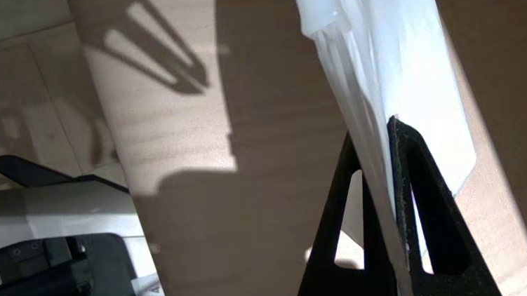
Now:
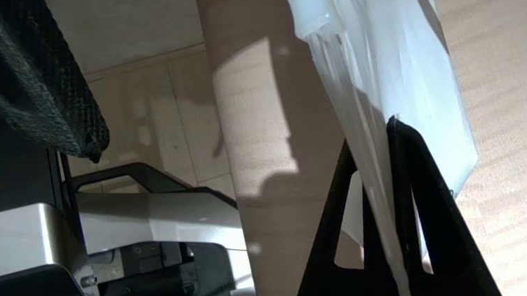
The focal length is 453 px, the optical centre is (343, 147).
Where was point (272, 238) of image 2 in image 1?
[162, 194]
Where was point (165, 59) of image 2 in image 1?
[27, 41]
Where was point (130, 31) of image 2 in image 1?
out of view
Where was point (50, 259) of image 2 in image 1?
out of view
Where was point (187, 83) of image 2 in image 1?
[56, 66]
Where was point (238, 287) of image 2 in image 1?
[140, 276]
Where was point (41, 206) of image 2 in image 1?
out of view
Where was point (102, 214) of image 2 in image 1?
out of view
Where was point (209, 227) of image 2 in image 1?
[101, 218]
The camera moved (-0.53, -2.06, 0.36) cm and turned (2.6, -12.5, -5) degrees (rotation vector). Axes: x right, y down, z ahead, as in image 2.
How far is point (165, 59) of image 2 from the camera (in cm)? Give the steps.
Same point in image 1: (27, 41)
Lens distortion: small
With the camera's turn undone = (27, 41) rotated by (-2.6, 12.5, 5) degrees = (166, 53)
Parallax in y = 53 - 59 = -6 px, too small to triangulate
Depth by eye ~ 114.3 cm
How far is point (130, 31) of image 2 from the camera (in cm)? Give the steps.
Same point in image 1: out of view, so can't triangulate
Depth by eye ~ 116.6 cm
